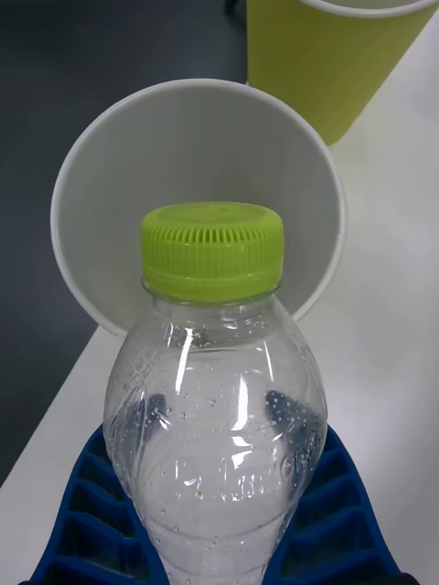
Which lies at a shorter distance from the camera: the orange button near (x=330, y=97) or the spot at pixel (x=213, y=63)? I can't tell, because I don't see any orange button.
The spot at pixel (x=203, y=164) from the spot at pixel (x=357, y=145), distance in m? 0.283 m
So how far away from us is the spot at pixel (x=199, y=169) in this picture in m? 0.352 m
Measure the spot at pixel (x=345, y=269) to the gray bin near (x=193, y=137), straight line. [m] 0.270 m
